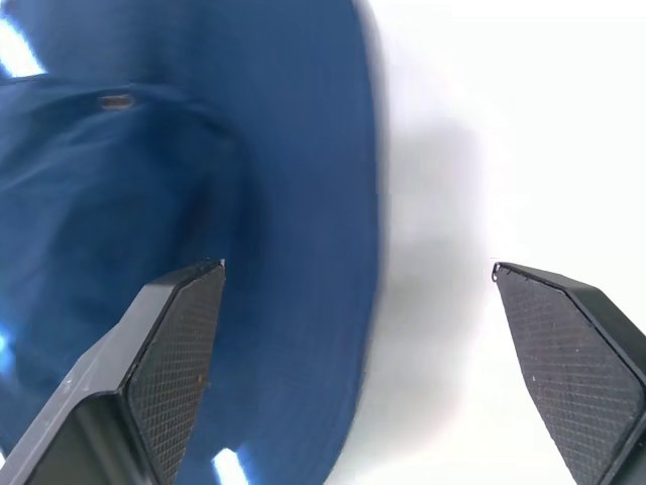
1. In this photo, does the point at (416, 392) lie less than 4 inches from the point the shot was taken from?
No
2. In this photo, does the point at (153, 351) lie less than 3.6 inches from the point the shot was taken from?
Yes
3. In this photo, does the point at (604, 394) lie less than 6.2 inches from the point the shot was taken from?
Yes
4. In this photo, does the point at (433, 124) lie less than 9 inches from the point the shot was taken from?
Yes
5. In this photo, does the point at (115, 360) lie less than 4 inches from the point the shot was taken from?
Yes
6. In this photo, does the point at (618, 320) lie less than 1 inch from the point the shot was taken from?
No
